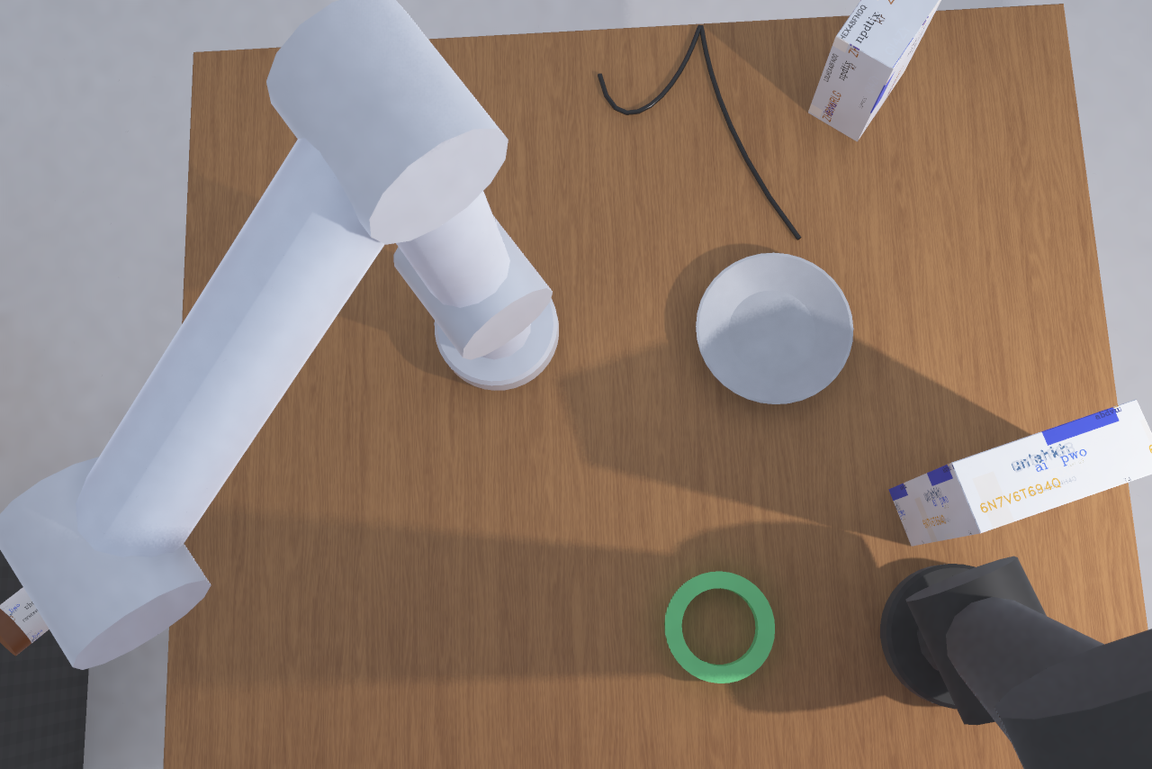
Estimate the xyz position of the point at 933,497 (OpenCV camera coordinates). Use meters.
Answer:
(0.325, 0.103, 0.971)

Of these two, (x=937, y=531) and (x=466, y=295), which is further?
(x=937, y=531)

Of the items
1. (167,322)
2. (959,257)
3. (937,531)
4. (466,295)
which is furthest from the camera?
(167,322)

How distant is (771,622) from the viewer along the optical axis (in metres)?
1.067

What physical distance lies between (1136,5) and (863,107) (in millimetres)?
1432

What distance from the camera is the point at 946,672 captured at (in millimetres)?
943

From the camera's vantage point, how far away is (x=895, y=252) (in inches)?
45.69

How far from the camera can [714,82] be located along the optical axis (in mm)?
1204

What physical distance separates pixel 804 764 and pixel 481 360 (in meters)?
0.523

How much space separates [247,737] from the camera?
109.4 cm

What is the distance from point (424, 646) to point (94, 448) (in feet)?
4.196

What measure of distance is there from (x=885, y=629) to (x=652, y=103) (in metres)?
0.619

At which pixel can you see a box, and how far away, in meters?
[1027, 475], 0.888 meters

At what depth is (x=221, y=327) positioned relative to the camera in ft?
2.137

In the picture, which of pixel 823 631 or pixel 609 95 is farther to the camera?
pixel 609 95

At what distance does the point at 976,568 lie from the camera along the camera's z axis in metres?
1.000

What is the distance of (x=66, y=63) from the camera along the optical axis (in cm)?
226.9

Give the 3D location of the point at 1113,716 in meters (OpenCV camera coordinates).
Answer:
(0.189, 0.117, 0.376)
